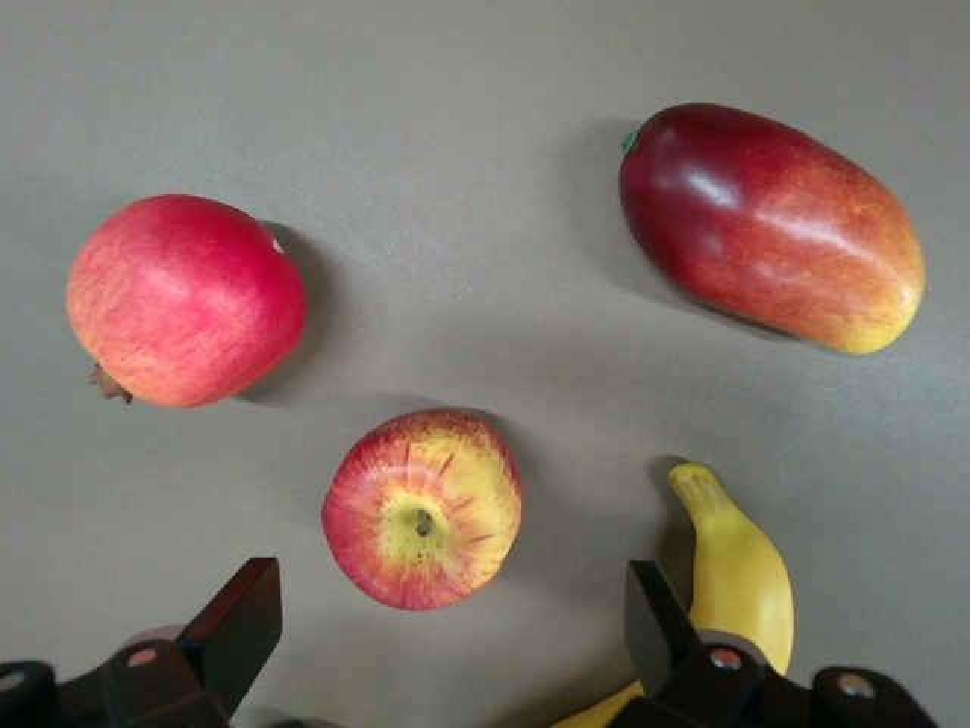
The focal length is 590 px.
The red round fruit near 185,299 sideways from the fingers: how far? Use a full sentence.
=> To line the gripper up with the red round fruit near 185,299, it needs to move 0.088 m to the left.
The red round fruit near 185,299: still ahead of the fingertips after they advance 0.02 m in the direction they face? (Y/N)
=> Y
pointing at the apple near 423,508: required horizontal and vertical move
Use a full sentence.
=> Before approaching the apple near 423,508, the arm must first move 0.013 m to the left and 0.010 m up.
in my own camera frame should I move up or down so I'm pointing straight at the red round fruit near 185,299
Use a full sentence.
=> The gripper, to aim squarely at the red round fruit near 185,299, must move in the image up.
